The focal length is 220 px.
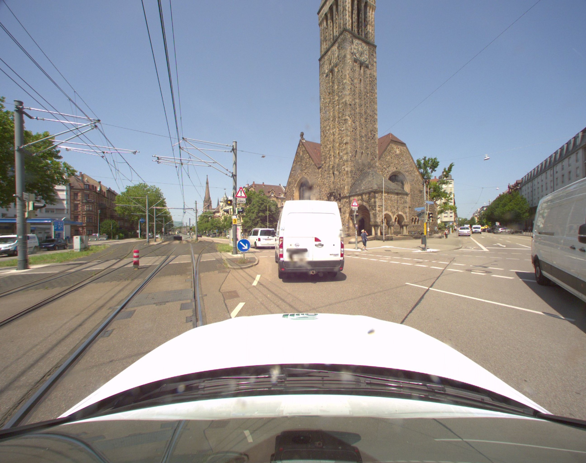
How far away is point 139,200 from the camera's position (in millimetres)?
76396

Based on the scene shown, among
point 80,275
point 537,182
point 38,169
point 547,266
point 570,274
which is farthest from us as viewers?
point 537,182

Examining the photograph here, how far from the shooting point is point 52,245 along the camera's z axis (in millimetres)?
25638

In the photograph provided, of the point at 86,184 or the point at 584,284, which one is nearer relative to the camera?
the point at 584,284

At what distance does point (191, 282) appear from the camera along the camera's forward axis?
261 inches

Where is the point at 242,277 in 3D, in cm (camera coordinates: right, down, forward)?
(-180, 155, 728)

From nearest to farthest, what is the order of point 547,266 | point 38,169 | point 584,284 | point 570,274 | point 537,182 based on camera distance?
1. point 584,284
2. point 570,274
3. point 547,266
4. point 38,169
5. point 537,182

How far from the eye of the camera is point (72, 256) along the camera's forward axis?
1438cm

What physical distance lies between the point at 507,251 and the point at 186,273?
69.1ft

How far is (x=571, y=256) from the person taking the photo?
4032 millimetres

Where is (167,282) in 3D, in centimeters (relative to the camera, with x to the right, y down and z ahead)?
(-390, 157, 660)

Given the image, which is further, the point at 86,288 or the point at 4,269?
the point at 4,269

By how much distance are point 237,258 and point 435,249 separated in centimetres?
1642

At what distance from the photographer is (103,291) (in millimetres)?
5814

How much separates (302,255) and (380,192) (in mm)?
26226

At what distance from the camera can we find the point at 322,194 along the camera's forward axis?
40.0 m

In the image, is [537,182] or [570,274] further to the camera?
[537,182]

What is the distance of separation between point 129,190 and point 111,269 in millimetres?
85811

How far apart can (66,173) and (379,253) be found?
41509 mm

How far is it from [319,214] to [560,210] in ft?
17.7

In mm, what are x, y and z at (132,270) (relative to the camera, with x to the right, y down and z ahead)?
(-6708, 1623, 8920)

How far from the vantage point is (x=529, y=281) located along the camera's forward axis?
21.3 feet

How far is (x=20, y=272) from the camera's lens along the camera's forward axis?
9038 millimetres
